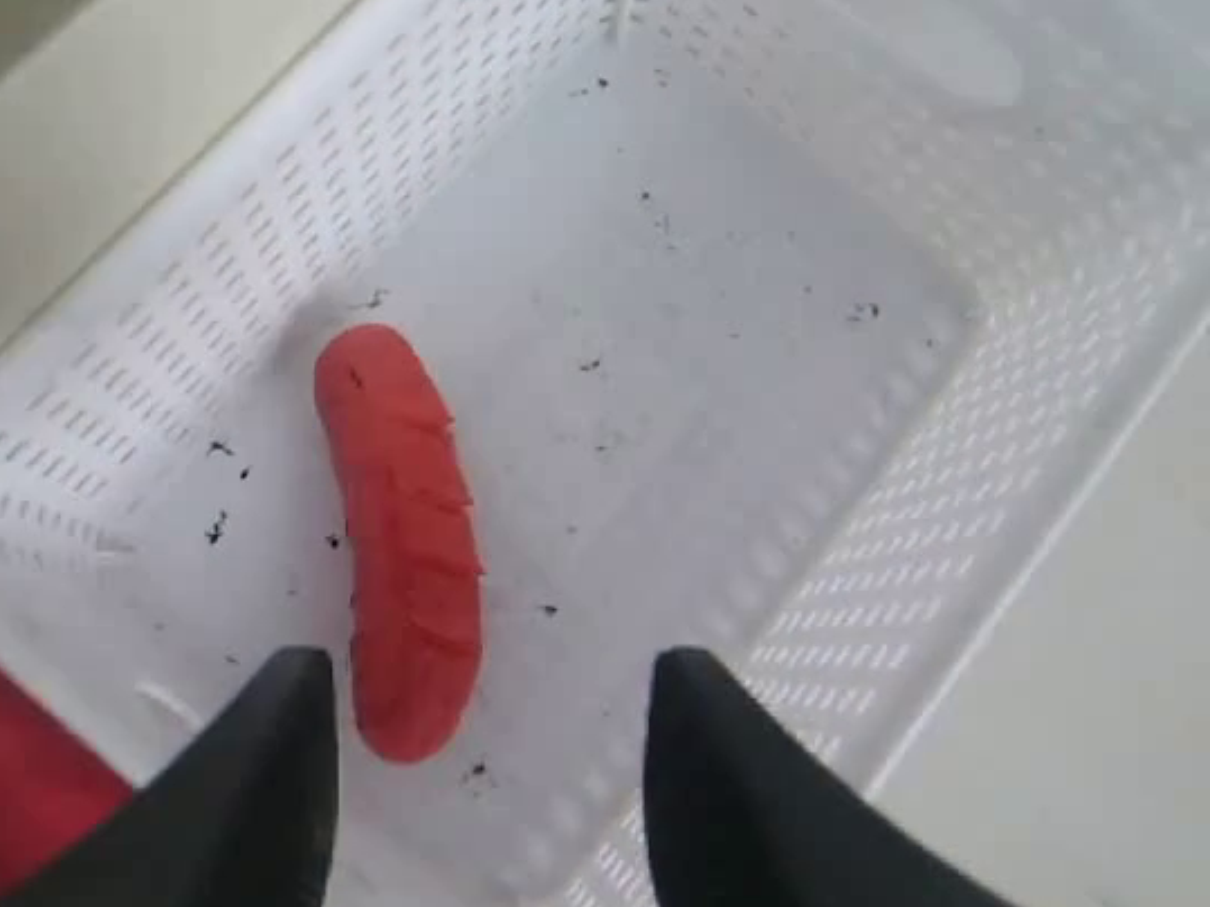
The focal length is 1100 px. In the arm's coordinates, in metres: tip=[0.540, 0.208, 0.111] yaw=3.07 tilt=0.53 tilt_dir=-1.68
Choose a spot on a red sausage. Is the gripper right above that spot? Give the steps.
Red sausage: pixel (405, 535)
Spot straight below the gripper: (467, 675)
Error right in the image ≈ -0.014 m
Error up in the image ≈ 0.028 m
Image right, in the arm's axes = (cos(yaw), sin(yaw)) = (cos(3.07), sin(3.07)) = (-0.997, 0.072)
Image up, in the arm's axes = (-sin(yaw), cos(yaw)) = (-0.072, -0.997)
Move = error right · image right + error up · image up = -0.014 · (-0.997, 0.072) + 0.028 · (-0.072, -0.997) = (0.012, -0.029) m
Target = tip + move = (0.540, 0.208) + (0.012, -0.029) = (0.552, 0.179) m
Length of the move = √(0.012² + (-0.029)²) = 0.031 m
Lined up (within 0.02 m)? 0.031 ≥ 0.02, so no
